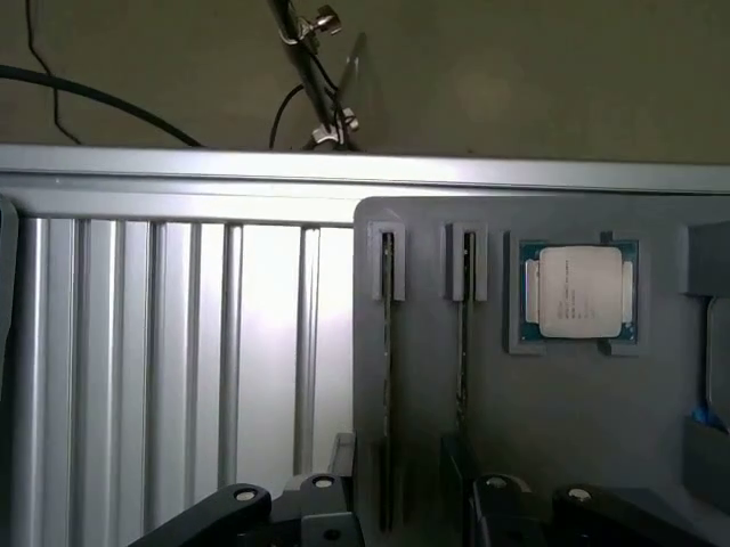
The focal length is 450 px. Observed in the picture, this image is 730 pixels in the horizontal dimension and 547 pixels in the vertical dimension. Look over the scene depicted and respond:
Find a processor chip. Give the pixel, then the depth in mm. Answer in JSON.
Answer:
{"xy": [576, 292], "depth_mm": 203}

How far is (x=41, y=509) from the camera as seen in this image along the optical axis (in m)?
0.24

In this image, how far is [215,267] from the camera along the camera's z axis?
0.770 ft

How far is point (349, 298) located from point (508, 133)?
987 millimetres

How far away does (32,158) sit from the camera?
0.23m

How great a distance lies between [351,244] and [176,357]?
110 millimetres

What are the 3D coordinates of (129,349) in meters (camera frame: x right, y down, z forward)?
(-0.124, 0.037, 0.236)

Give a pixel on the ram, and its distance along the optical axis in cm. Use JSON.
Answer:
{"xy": [388, 376], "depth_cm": 21.2}

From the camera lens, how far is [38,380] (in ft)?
0.78

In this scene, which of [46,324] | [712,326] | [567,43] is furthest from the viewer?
[567,43]

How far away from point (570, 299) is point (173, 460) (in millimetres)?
216

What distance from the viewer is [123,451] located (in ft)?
0.78

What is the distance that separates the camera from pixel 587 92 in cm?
107.4

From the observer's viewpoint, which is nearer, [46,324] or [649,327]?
[649,327]

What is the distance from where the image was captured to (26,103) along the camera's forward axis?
112.3cm

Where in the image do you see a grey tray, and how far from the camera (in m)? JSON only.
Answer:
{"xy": [548, 446], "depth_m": 0.219}

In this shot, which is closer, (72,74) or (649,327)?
(649,327)

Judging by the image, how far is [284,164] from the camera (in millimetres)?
230

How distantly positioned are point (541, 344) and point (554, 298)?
0.02 meters

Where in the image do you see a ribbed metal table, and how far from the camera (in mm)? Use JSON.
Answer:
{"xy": [172, 341], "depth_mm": 236}

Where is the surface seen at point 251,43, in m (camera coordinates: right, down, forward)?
(-0.279, -0.582, 1.103)
